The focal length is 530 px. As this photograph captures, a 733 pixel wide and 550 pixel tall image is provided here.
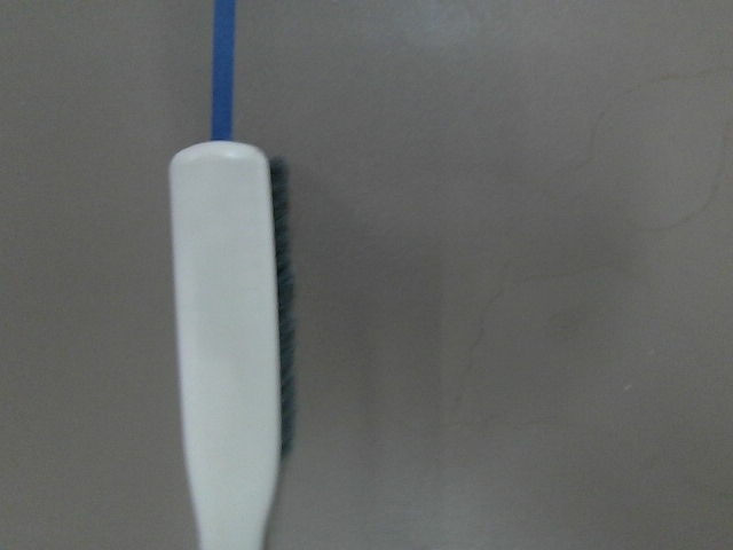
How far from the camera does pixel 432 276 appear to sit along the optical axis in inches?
9.92

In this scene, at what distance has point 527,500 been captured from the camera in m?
0.257

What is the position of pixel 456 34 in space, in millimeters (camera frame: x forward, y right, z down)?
(244, 41, -110)

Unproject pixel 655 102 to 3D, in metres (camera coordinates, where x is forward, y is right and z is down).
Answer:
(0.243, 0.132, -0.078)

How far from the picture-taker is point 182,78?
0.250m

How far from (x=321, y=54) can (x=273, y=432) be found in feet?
0.583

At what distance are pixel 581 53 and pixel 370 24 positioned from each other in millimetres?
98

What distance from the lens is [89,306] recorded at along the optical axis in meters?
0.258

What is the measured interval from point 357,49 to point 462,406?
6.91 inches

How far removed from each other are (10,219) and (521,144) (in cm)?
24.8

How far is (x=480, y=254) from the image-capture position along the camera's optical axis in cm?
25.1

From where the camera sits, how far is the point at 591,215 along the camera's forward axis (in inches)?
9.74

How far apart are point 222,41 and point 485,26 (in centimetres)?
12.2

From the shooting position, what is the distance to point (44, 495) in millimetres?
266

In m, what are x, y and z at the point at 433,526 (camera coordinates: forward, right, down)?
(0.260, 0.032, 0.124)

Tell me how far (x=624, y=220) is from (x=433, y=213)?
0.292ft

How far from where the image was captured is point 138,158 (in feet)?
0.830

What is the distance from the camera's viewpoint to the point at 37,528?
267 millimetres
